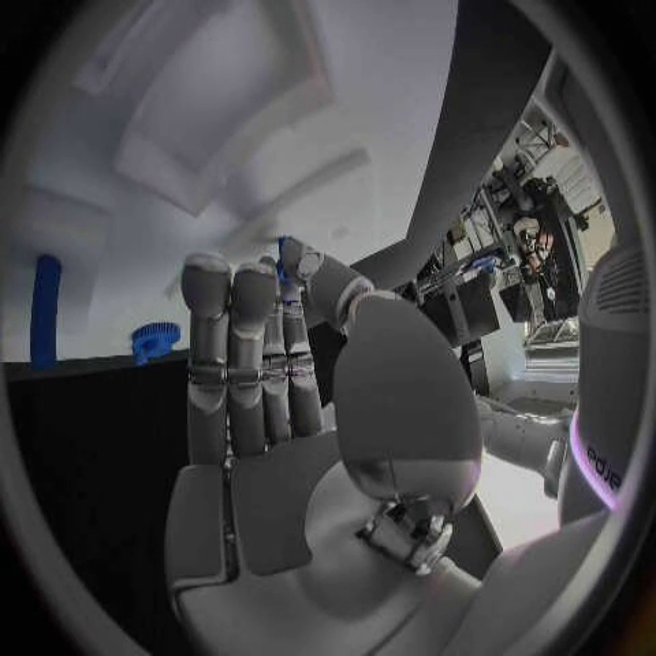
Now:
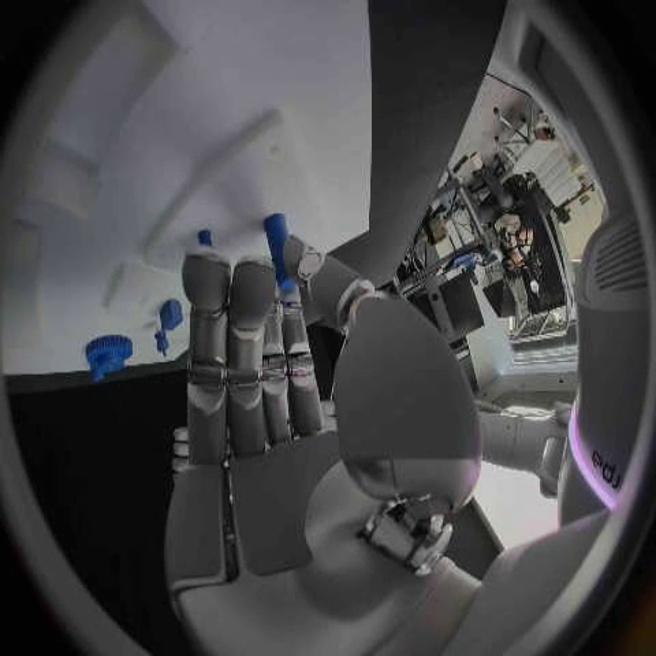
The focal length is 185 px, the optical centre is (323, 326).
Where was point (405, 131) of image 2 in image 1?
[452, 161]
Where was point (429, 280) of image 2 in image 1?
[448, 281]
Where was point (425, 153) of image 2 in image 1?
[464, 177]
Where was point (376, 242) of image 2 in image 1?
[408, 247]
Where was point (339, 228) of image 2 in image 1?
[384, 235]
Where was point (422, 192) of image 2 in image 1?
[456, 206]
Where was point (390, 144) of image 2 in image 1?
[439, 170]
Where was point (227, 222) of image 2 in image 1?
[301, 225]
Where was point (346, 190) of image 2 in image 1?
[398, 205]
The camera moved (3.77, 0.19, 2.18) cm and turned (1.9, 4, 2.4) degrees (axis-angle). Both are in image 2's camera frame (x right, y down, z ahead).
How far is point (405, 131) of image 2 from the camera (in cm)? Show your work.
In image 1: (452, 161)
Lens distortion: too large to triangulate
Depth ≈ 10.2 cm
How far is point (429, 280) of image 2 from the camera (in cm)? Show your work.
In image 1: (448, 281)
Lens distortion: too large to triangulate
Depth ≈ 102.8 cm
